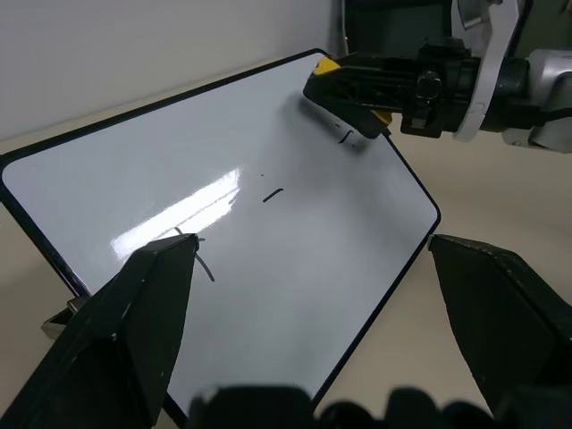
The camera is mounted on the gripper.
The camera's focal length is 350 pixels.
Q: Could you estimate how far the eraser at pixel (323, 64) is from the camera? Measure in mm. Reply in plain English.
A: The eraser at pixel (323, 64) appears at a camera distance of 252 millimeters.
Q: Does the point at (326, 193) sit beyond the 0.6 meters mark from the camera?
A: no
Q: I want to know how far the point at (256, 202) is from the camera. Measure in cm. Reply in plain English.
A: The z-distance from the camera to the point at (256, 202) is 22.5 centimeters.
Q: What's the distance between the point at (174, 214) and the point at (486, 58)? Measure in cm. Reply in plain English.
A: The segment joining the point at (174, 214) and the point at (486, 58) has a length of 20.3 centimeters.
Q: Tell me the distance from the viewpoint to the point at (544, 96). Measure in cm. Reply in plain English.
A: The point at (544, 96) has a depth from the camera of 21.6 centimeters.
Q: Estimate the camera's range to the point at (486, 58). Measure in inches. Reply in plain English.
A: The point at (486, 58) is at a depth of 8.1 inches.
